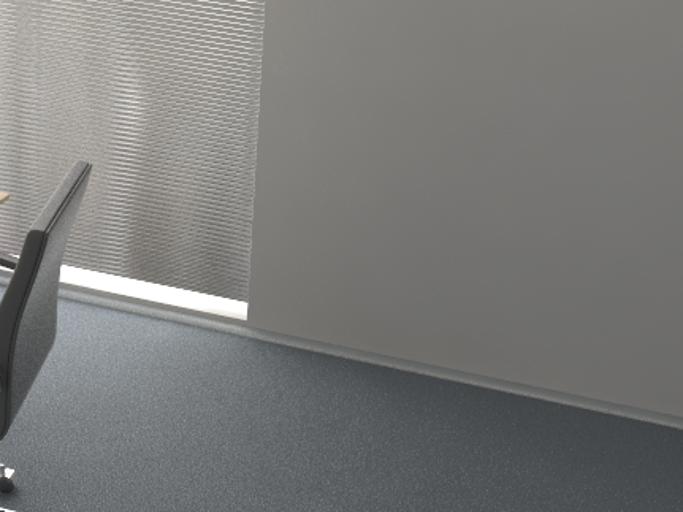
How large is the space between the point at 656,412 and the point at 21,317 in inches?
93.0

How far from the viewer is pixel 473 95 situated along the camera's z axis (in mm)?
4564

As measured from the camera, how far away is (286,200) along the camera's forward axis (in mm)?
4902

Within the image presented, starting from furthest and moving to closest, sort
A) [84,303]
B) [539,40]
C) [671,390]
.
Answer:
[84,303] > [671,390] > [539,40]

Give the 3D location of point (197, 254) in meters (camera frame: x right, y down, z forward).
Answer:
(-0.53, -0.01, 5.17)

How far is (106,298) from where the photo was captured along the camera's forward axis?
17.2ft

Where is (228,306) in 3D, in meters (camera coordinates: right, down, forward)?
(-0.42, 0.19, 5.22)

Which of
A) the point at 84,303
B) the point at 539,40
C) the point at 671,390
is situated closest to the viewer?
the point at 539,40

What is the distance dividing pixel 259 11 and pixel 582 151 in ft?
3.88

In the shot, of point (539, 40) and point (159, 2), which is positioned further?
point (159, 2)

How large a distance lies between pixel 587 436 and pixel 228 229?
1.47m

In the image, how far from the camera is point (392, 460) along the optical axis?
174 inches

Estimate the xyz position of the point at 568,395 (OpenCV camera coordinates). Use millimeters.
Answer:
(782, 481, 4852)

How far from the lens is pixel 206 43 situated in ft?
15.9

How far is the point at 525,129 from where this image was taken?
456 cm

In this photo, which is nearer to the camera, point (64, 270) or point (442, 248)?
point (442, 248)

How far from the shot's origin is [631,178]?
4515 millimetres

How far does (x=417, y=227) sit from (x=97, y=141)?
4.04 feet

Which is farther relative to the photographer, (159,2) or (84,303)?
(84,303)

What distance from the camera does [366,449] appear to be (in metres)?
4.48

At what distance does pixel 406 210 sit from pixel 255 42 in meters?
0.77

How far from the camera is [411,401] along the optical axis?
4.78 m

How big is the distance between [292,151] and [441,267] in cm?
65
